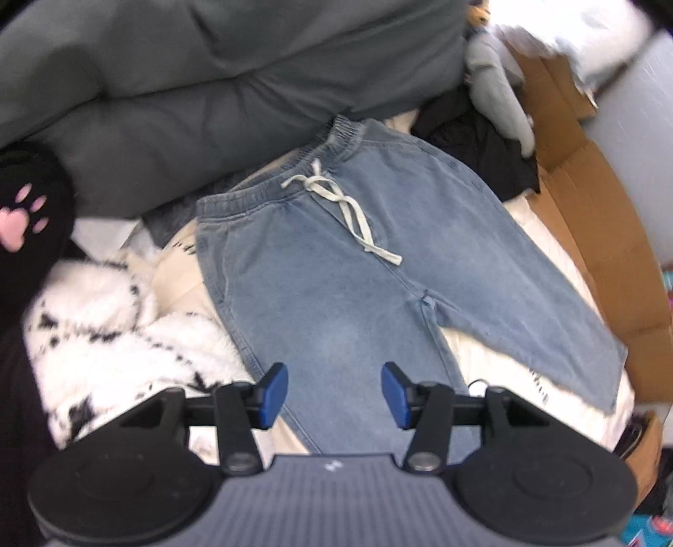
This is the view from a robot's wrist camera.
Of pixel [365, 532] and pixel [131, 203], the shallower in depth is pixel [365, 532].
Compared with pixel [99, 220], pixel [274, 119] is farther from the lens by 0.08 metres.
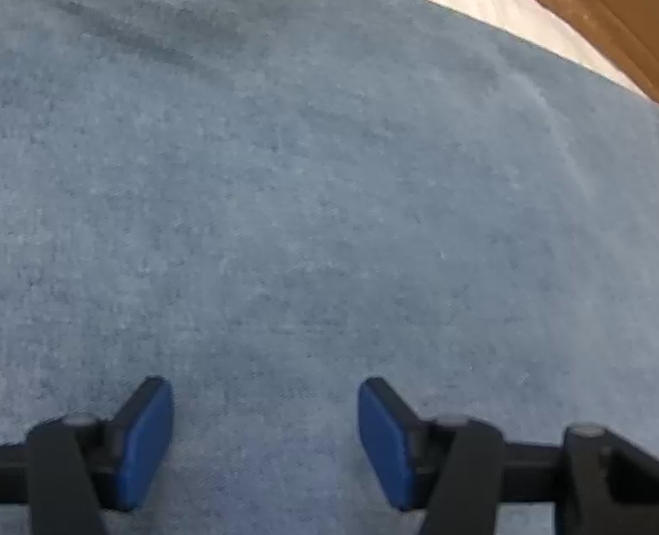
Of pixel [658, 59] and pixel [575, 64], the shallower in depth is pixel [575, 64].
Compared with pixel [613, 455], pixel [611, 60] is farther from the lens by 0.35 metres.
